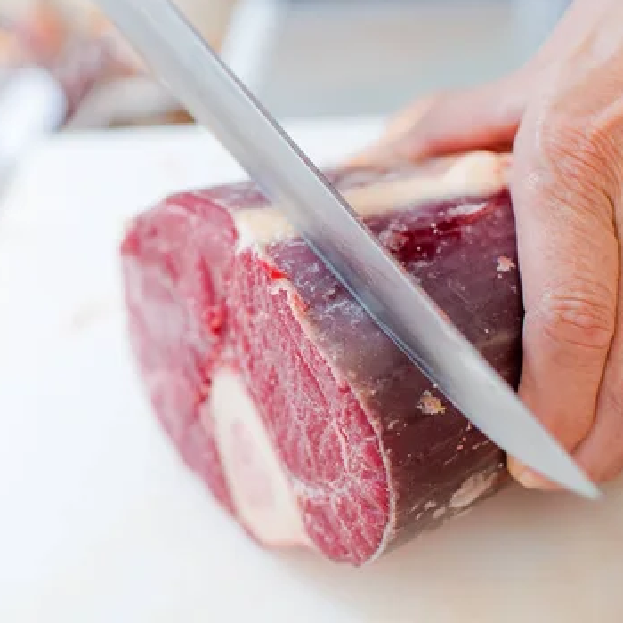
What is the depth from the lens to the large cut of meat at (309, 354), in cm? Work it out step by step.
Edge pixels: (335, 170), (335, 561)
Actual size parallel to the image plane ≈ 13.2 cm
Apparent size = 561 - 170 = 391 px
Focal length ≈ 1420 px
Distance from the camera = focal length · actual size / apparent size = 1420 · 13.2 / 391 = 47.9 cm
